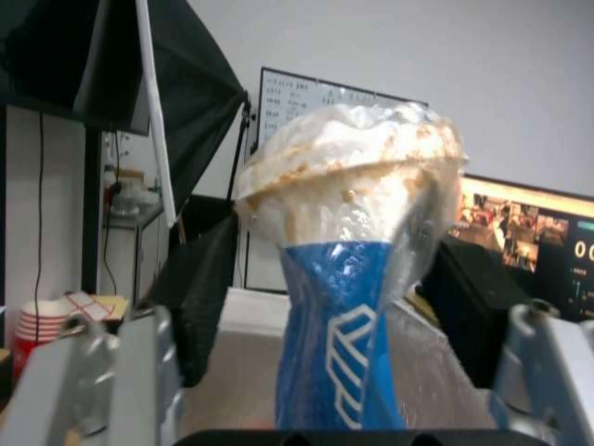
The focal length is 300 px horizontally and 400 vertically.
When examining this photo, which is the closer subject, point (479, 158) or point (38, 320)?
point (38, 320)

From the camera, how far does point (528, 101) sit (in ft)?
8.215

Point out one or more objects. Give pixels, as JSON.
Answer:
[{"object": "blue-and-white paper cup", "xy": [337, 346]}, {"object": "clear plastic bag", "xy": [352, 168]}]

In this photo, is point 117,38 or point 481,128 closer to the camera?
point 117,38

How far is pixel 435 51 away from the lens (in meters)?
2.388

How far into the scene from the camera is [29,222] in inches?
31.35

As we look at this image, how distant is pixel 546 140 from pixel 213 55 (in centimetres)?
286.1

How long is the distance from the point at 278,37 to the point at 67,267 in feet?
5.966

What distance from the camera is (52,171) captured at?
2.876 feet

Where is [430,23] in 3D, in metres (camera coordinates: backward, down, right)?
(-2.356, -1.175, 1.049)

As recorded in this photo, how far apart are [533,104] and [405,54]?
1173 mm

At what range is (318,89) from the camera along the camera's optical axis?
2255 mm

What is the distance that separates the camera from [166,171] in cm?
103.1

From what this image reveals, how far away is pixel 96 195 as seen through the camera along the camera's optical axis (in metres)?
1.104

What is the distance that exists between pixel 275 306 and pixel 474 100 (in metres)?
2.753

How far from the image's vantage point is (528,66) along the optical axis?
8.094 feet

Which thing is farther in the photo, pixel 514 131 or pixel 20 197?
pixel 514 131

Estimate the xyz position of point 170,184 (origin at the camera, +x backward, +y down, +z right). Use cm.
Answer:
(-104.1, -9.8, -44.3)
